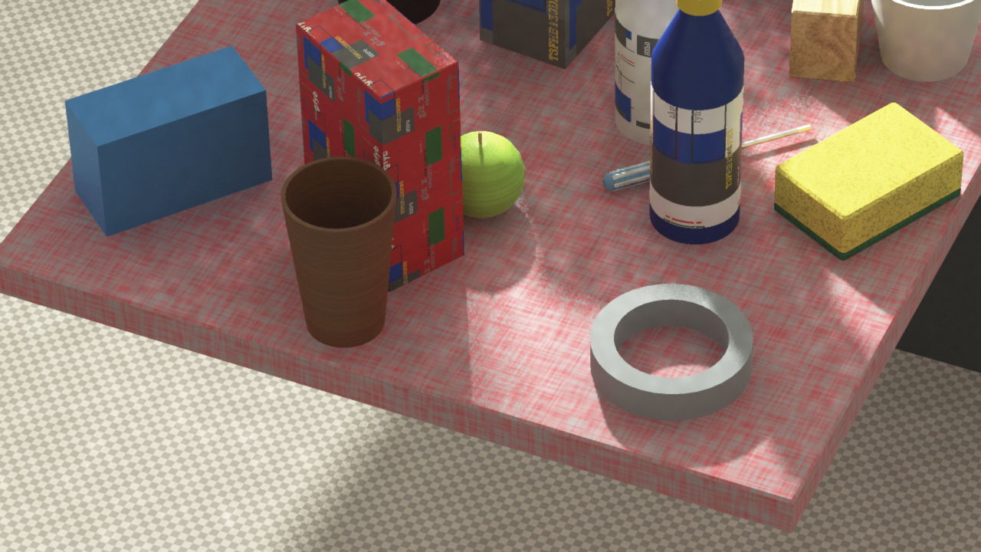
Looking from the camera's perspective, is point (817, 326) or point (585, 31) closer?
point (817, 326)

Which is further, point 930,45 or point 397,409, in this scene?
point 930,45

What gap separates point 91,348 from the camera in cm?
397.5

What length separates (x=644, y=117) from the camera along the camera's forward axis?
2853 millimetres

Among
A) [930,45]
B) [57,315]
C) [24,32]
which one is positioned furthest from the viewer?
[24,32]

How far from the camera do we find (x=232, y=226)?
2.812 m

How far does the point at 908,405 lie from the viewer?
3.894 metres

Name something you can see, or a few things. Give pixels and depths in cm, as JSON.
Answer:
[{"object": "sponge", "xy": [868, 181], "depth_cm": 277.5}, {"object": "block", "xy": [169, 140], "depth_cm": 278.0}]

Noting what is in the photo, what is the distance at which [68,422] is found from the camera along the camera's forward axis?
3.897m

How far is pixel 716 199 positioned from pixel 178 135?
1.208 feet

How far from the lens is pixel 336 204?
8.889 ft

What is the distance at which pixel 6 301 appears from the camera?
158.58 inches

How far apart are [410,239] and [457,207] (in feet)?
0.131

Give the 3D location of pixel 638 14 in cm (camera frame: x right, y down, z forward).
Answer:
(10.1, -17.9, 279.7)

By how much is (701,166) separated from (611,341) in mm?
145

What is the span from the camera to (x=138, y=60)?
430.8 centimetres

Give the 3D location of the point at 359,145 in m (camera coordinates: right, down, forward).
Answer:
(-0.087, -0.086, 2.701)

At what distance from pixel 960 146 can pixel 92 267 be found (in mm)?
612
